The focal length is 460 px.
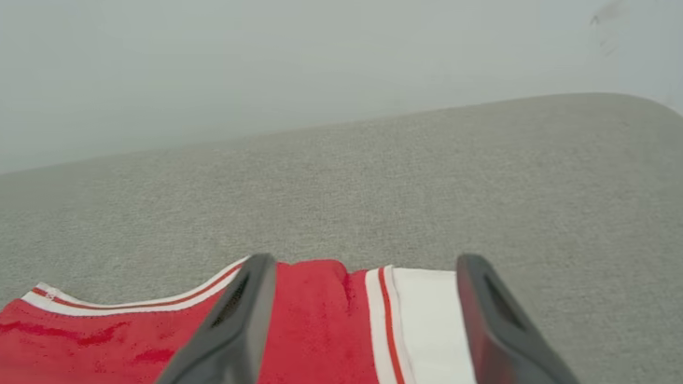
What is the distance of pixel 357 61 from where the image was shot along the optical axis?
0.597m

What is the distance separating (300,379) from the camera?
0.216 meters

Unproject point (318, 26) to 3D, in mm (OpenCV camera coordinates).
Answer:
(-27, -200, 574)

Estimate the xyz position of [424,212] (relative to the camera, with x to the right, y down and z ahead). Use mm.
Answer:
(57, 14, 312)

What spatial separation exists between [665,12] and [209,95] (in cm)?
58.5

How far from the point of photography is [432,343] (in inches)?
8.66

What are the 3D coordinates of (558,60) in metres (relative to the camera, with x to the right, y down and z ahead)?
(0.280, -0.171, 0.594)

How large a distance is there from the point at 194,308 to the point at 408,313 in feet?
0.410

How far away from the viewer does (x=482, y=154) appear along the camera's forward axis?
0.366 metres

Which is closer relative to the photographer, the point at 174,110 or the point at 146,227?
the point at 146,227

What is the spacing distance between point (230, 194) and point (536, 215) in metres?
0.228

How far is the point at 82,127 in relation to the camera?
0.647 meters

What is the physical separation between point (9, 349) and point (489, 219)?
11.88 inches

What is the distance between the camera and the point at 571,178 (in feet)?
1.063

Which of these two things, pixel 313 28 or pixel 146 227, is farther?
pixel 313 28

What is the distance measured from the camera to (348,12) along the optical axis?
565 millimetres

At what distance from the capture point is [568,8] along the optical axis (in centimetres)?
55.9

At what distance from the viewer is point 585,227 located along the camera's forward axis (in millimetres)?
282

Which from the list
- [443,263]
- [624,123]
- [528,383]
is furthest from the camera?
[624,123]

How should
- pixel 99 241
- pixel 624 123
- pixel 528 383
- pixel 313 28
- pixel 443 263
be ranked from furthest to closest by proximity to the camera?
pixel 313 28, pixel 624 123, pixel 99 241, pixel 443 263, pixel 528 383

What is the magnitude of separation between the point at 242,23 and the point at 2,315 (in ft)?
1.366

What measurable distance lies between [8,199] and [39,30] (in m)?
0.261
